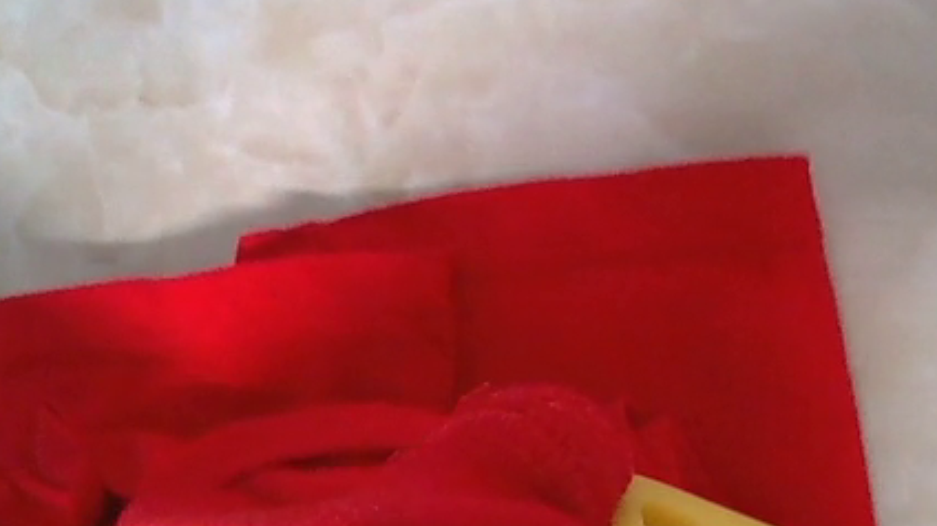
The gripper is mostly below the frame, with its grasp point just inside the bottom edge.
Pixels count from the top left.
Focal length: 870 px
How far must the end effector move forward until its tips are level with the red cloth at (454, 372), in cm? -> 8.8 cm
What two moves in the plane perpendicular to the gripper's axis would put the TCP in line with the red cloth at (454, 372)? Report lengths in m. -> left 0.025 m, down 0.047 m
